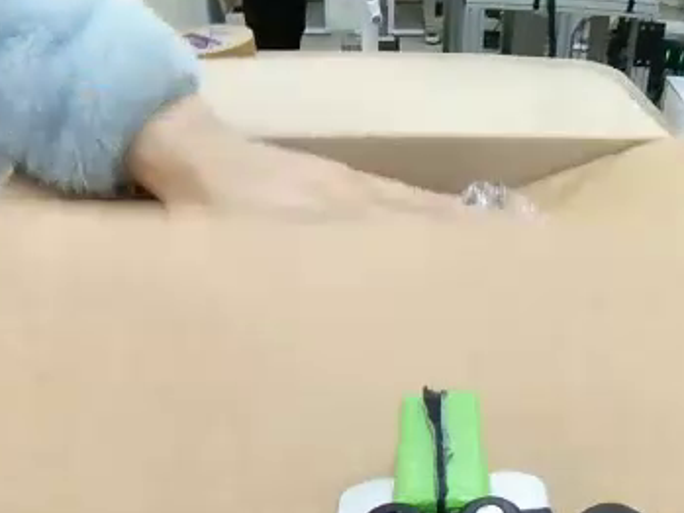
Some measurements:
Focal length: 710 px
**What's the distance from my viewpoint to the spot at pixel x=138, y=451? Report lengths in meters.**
The depth is 0.17 meters.

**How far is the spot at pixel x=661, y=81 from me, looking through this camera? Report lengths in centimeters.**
206 centimeters, roughly.

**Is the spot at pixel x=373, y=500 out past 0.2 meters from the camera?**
nope

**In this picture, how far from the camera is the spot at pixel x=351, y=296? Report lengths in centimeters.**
Roughly 22 centimeters.

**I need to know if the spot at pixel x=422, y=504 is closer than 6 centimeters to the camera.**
nope

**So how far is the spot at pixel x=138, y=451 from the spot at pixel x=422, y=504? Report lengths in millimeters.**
That's roughly 89 millimeters.

